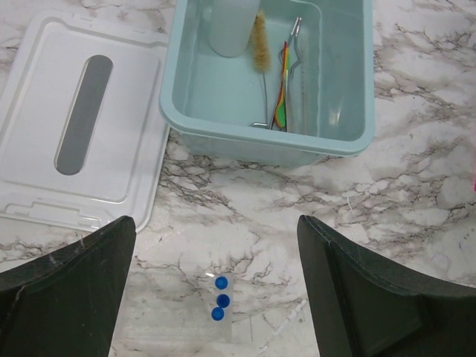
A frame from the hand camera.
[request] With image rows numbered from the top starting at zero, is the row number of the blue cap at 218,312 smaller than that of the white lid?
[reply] no
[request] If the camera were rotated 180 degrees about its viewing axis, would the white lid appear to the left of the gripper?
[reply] no
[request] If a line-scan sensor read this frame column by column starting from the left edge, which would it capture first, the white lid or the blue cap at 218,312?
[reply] the white lid
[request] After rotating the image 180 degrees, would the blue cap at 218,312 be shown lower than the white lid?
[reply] no
